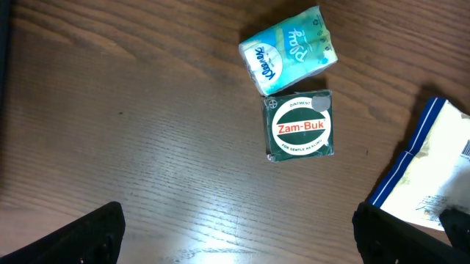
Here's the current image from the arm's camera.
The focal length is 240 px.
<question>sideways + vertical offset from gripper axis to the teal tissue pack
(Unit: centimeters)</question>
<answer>I'd say 4.4 centimetres to the right and 4.4 centimetres up.</answer>
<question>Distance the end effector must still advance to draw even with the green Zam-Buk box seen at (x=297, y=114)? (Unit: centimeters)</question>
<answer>About 13.6 centimetres.</answer>
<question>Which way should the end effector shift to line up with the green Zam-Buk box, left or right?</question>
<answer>Right!</answer>
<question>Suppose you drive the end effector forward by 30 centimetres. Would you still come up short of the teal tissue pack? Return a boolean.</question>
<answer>False</answer>
